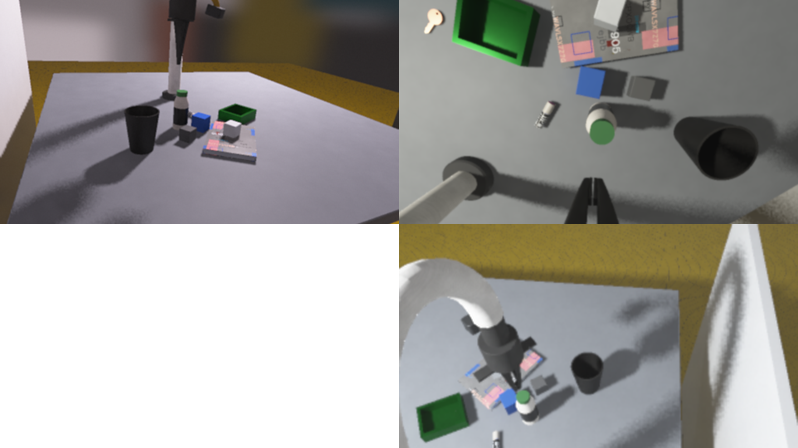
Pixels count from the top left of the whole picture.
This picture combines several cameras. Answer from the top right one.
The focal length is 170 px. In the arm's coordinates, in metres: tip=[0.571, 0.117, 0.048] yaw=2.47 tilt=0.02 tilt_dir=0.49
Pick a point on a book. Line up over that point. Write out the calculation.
Book: pixel (638, 21)
Going straight down, the gripper lands at: (595, 138)
Error right in the image ~ 0.058 m
Error up in the image ~ 0.163 m
Image right, in the arm's axes = (cos(yaw), sin(yaw)) = (cos(2.47), sin(2.47)) = (-0.783, 0.622)
Image up, in the arm's axes = (-sin(yaw), cos(yaw)) = (-0.622, -0.783)
Move = error right * image right + error up * image up = 0.058 * (-0.783, 0.622) + 0.163 * (-0.622, -0.783) = (-0.147, -0.092) m
New position = tip + move = (0.571, 0.117) + (-0.147, -0.092) = (0.424, 0.025) m
Length of the move = sqrt((-0.147)**2 + (-0.092)**2) = 0.173 m
Lined up before the move (within 0.02 m)? 0.173 >= 0.02, so no
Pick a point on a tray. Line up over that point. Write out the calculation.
Tray: pixel (494, 24)
Going straight down, the gripper lands at: (595, 138)
Error right in the image ~ -0.163 m
Error up in the image ~ 0.158 m
Image right, in the arm's axes = (cos(yaw), sin(yaw)) = (cos(2.47), sin(2.47)) = (-0.783, 0.622)
Image up, in the arm's axes = (-sin(yaw), cos(yaw)) = (-0.622, -0.783)
Move = error right * image right + error up * image up = -0.163 * (-0.783, 0.622) + 0.158 * (-0.622, -0.783) = (0.029, -0.225) m
New position = tip + move = (0.571, 0.117) + (0.029, -0.225) = (0.600, -0.108) m
Length of the move = sqrt(0.029**2 + (-0.225)**2) = 0.227 m
Lined up before the move (within 0.02 m)? 0.227 >= 0.02, so no
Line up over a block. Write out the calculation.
Block: pixel (590, 82)
Going straight down, the gripper lands at: (595, 138)
Error right in the image ~ -0.009 m
Error up in the image ~ 0.074 m
Image right, in the arm's axes = (cos(yaw), sin(yaw)) = (cos(2.47), sin(2.47)) = (-0.783, 0.622)
Image up, in the arm's axes = (-sin(yaw), cos(yaw)) = (-0.622, -0.783)
Move = error right * image right + error up * image up = -0.009 * (-0.783, 0.622) + 0.074 * (-0.622, -0.783) = (-0.039, -0.064) m
New position = tip + move = (0.571, 0.117) + (-0.039, -0.064) = (0.532, 0.053) m
Length of the move = sqrt((-0.039)**2 + (-0.064)**2) = 0.075 m
Lined up before the move (within 0.02 m)? 0.075 >= 0.02, so no
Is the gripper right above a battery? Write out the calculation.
Battery: pixel (545, 115)
Going straight down, the gripper lands at: (595, 138)
Error right in the image ~ -0.086 m
Error up in the image ~ 0.017 m
Image right, in the arm's axes = (cos(yaw), sin(yaw)) = (cos(2.47), sin(2.47)) = (-0.783, 0.622)
Image up, in the arm's axes = (-sin(yaw), cos(yaw)) = (-0.622, -0.783)
Move = error right * image right + error up * image up = -0.086 * (-0.783, 0.622) + 0.017 * (-0.622, -0.783) = (0.057, -0.067) m
New position = tip + move = (0.571, 0.117) + (0.057, -0.067) = (0.628, 0.050) m
Length of the move = sqrt(0.057**2 + (-0.067)**2) = 0.088 m
Lined up (within 0.02 m)? 0.088 >= 0.02, so no
